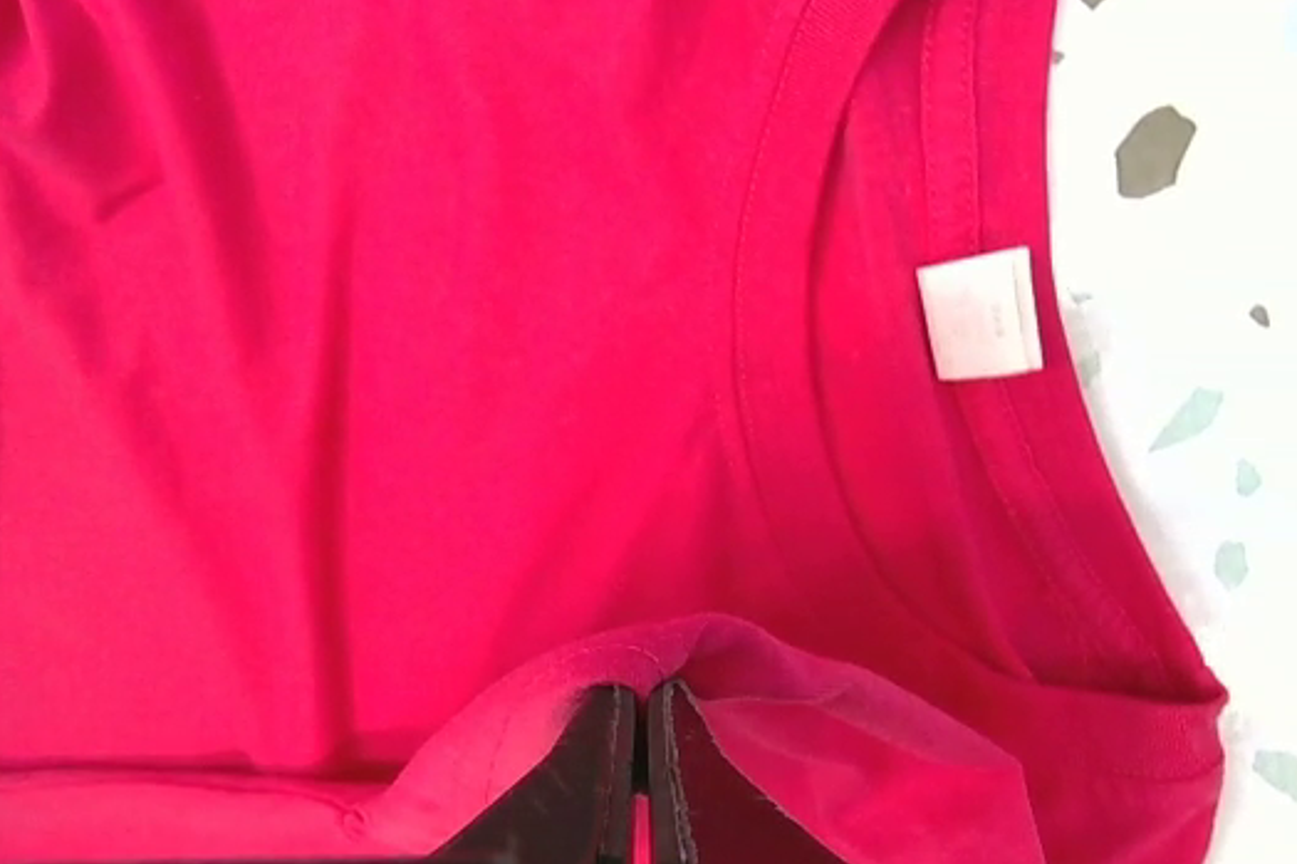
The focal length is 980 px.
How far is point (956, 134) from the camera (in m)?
0.214
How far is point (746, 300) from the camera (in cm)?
23.7
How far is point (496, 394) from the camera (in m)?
0.264
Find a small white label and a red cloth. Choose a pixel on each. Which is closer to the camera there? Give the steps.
Small white label: at (981, 308), depth: about 20.9 cm
Red cloth: at (360, 367), depth: about 27.5 cm
Comparison: 20.9 < 27.5
Answer: small white label
